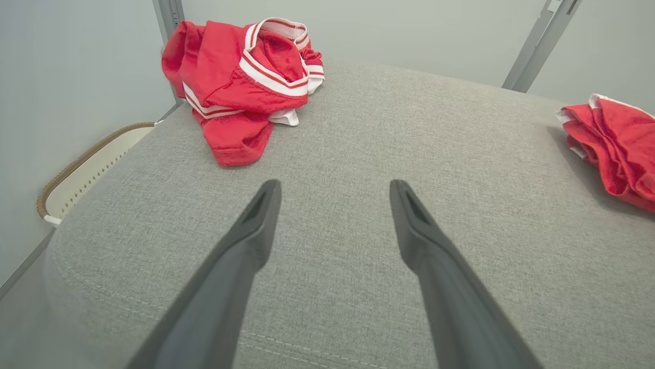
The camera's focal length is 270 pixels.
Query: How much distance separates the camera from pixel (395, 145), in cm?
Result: approx. 30.5 centimeters
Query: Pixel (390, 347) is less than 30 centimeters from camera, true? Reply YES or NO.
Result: YES
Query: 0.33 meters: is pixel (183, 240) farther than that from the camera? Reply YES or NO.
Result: NO
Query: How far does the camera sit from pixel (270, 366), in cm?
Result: approx. 19.7 centimeters
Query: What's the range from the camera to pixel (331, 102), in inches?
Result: approx. 14.2 inches
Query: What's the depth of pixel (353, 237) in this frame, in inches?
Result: approx. 9.0 inches
